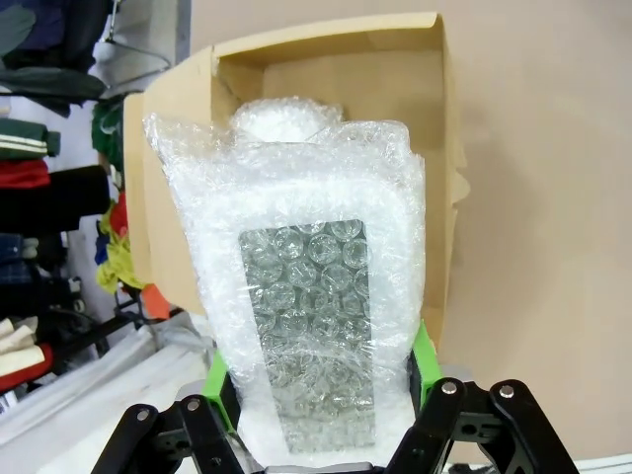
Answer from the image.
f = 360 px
Of the bubble-wrapped clock at column 302, row 306 and the spot at pixel column 156, row 264, the more remote from the camera is the spot at pixel column 156, row 264.
Weighing the spot at pixel column 329, row 43 against the spot at pixel column 409, row 249 for camera distance, the nearer is the spot at pixel column 409, row 249.
Going straight from the bubble-wrapped clock at column 302, row 306 to the spot at pixel column 288, row 197 covers 3 cm.
The spot at pixel column 143, row 170 is at a depth of 38 cm.
In camera coordinates, the spot at pixel column 73, row 99 has a depth of 128 cm.
The range from the camera to the spot at pixel column 197, row 256 is 11 cm.
From the viewpoint of this photo, the spot at pixel column 288, row 197 is 10 cm away.
